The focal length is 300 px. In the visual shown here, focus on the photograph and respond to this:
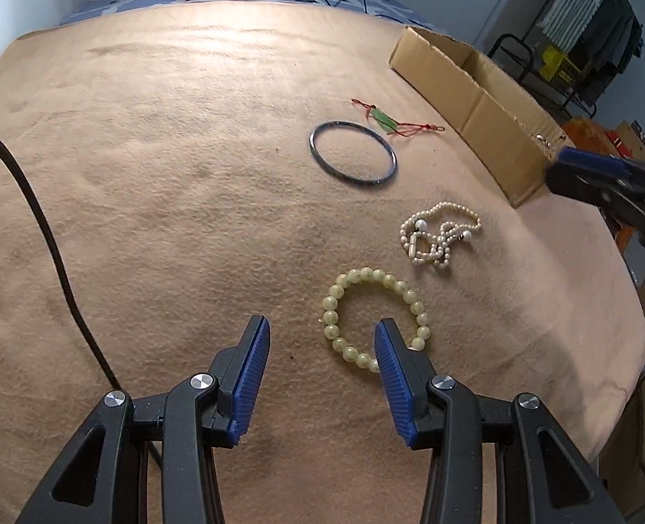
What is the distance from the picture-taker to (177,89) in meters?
0.208

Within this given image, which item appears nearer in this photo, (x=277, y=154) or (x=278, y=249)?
(x=278, y=249)

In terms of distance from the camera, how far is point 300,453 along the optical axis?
121mm

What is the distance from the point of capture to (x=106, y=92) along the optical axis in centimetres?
18.9

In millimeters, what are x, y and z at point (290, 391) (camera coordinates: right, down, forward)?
(-15, 62, 134)

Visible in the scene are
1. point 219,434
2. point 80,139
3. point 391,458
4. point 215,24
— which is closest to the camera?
point 219,434

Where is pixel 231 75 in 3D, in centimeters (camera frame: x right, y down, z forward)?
(-8.5, -17.5, 23.4)

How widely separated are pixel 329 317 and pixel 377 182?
0.107 metres

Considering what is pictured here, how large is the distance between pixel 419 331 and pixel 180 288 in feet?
0.434

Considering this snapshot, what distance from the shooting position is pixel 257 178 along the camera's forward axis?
18.4cm

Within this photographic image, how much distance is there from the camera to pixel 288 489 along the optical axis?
0.111 metres

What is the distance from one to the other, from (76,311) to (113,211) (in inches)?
2.53

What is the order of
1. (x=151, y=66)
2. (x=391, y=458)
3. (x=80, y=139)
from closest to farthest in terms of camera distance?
(x=391, y=458) → (x=80, y=139) → (x=151, y=66)

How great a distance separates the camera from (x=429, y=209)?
21.1 centimetres

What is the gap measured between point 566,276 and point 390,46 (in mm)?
404

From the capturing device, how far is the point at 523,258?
222 millimetres

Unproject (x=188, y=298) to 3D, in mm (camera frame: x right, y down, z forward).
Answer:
(-68, 19, 140)

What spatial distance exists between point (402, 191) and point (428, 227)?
0.033 meters

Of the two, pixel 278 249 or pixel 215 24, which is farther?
pixel 215 24

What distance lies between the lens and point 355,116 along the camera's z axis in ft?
0.798

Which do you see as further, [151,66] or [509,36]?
[509,36]

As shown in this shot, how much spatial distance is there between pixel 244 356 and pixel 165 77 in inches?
10.47

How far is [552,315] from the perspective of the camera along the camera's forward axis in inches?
8.01
